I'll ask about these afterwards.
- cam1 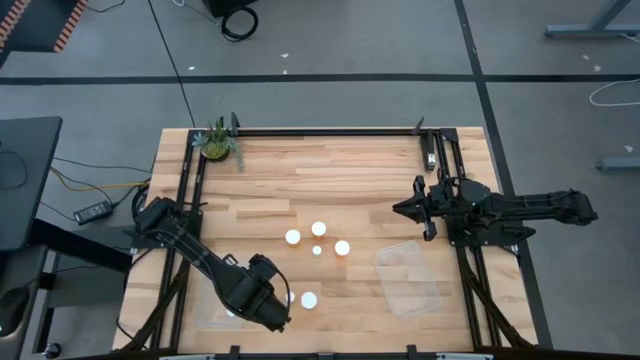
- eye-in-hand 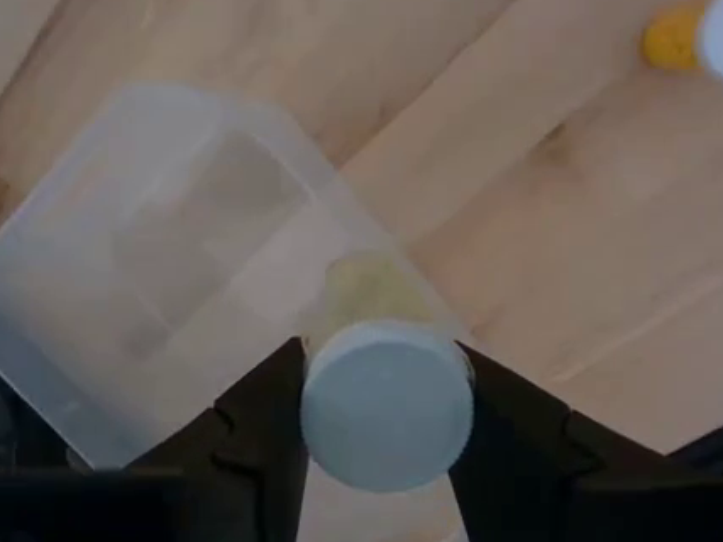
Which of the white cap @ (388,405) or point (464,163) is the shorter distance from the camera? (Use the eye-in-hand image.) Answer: the white cap @ (388,405)
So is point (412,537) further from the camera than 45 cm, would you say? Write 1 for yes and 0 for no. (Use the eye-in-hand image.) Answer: 0
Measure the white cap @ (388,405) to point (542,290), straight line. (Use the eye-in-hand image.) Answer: 17.8 cm
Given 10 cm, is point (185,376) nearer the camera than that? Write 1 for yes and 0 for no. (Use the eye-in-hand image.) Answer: 0
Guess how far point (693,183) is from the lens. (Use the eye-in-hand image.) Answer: 21.7 cm
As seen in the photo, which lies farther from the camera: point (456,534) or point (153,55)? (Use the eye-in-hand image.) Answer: point (456,534)
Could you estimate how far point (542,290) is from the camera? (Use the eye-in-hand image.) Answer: 24.1 cm
